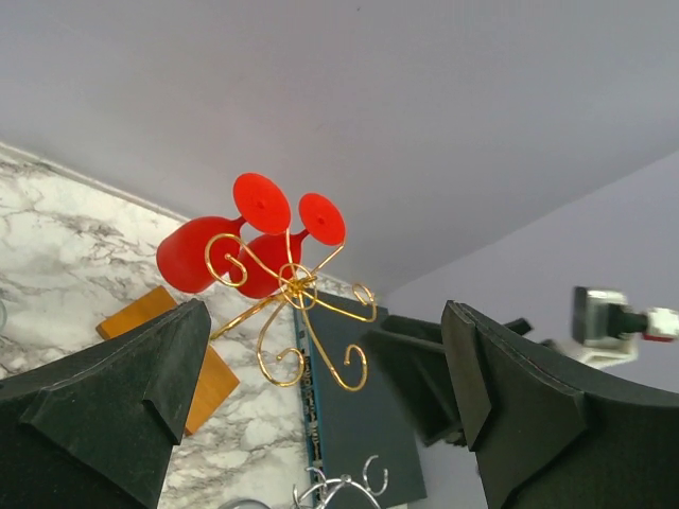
Operator: quick check: the spot at column 640, row 319 or the spot at column 4, row 332 closer to cam?
Robot: The spot at column 640, row 319, it seems.
Operator: what is distance of the spot at column 321, row 397 to the camera
Give it in cm.
Robot: Roughly 80.1 centimeters from the viewpoint.
Operator: farther from camera: the spot at column 77, row 458 than the spot at column 294, row 42? Reply YES or NO.
Robot: NO
Operator: Determine whether the spot at column 420, row 409 is positioned farther from the camera than the spot at column 598, row 57. Reply YES or NO.
Robot: NO
